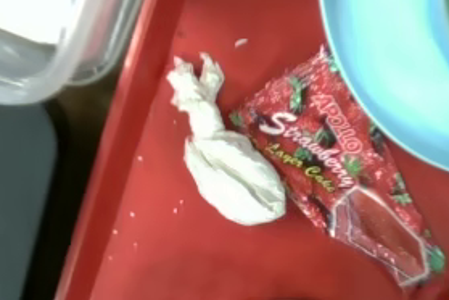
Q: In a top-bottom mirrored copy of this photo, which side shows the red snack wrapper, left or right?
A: right
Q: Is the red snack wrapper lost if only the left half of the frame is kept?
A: yes
